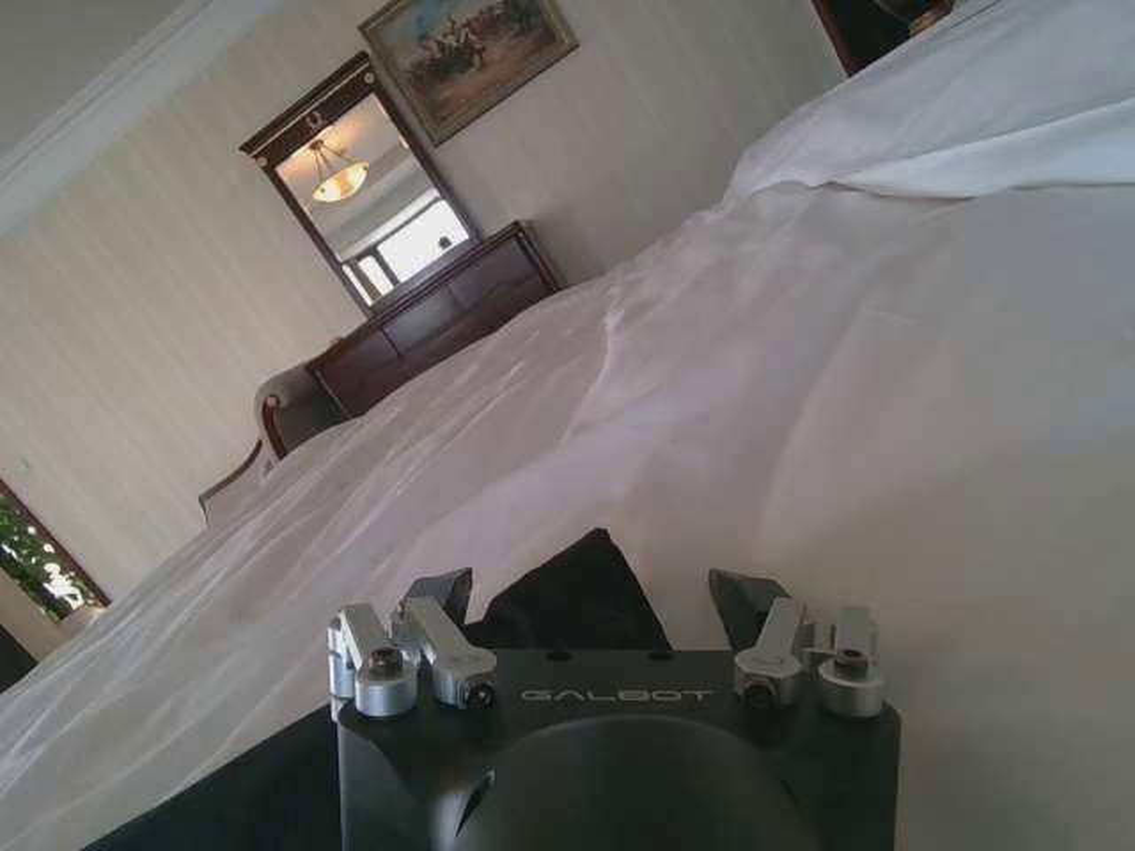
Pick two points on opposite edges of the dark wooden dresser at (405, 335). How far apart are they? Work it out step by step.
Actual span ~ 111.8 cm
Opposite edges: (323, 387), (540, 252)
Span in the image = sqrt((540 - 323)**2 + (387 - 252)**2) = 256 px
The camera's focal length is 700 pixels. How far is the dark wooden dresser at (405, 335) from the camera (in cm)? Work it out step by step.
Distance = focal length * actual span / span in the image = 700 * 111.8 / 256 = 305.7 cm
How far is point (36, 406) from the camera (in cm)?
355.8
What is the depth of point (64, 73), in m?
2.883
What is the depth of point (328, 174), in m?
3.190
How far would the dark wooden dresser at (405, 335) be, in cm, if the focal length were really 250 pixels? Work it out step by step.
Distance = focal length * actual span / span in the image = 250 * 111.8 / 256 = 109.2 cm
